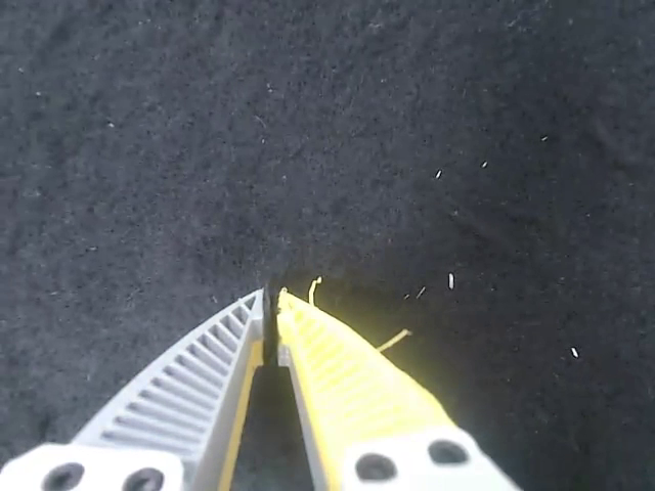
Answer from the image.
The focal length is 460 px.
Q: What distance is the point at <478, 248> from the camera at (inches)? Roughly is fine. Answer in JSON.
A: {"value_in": 6}
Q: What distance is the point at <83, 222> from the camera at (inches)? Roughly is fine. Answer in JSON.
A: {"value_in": 5}
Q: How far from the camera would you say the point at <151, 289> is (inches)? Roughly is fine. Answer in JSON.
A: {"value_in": 5}
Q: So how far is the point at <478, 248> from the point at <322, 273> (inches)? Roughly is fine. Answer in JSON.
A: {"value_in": 2}
